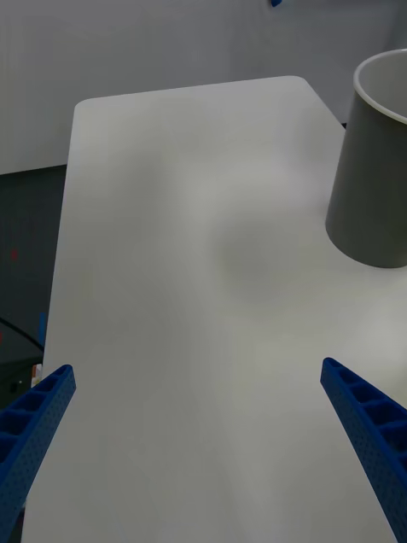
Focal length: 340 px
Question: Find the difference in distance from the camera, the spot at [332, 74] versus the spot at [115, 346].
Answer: 142.5 centimeters

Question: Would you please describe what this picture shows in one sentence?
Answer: A grey, open-topped cup-like container stands at the right side of a mostly empty white tabletop, with two blue gripper fingers reaching in from the lower edges.

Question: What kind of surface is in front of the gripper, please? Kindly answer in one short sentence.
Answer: It is a smooth, plain white tabletop with rounded corners.

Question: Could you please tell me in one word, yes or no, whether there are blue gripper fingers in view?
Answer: Yes

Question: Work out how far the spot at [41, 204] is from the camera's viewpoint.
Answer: 166.5 centimeters

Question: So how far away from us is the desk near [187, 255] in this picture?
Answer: 52.7 centimeters

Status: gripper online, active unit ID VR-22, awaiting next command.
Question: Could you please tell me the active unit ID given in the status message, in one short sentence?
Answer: The active unit ID is VR-22.

